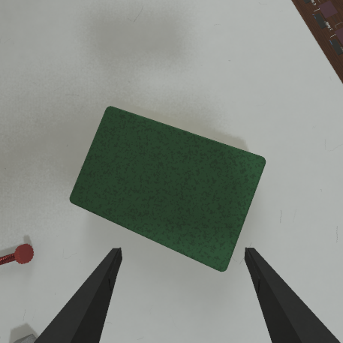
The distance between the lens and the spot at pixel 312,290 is 6 inches.
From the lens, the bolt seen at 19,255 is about 7 inches away.
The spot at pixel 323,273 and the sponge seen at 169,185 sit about 4 inches from each other.
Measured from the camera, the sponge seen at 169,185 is 5 inches away.
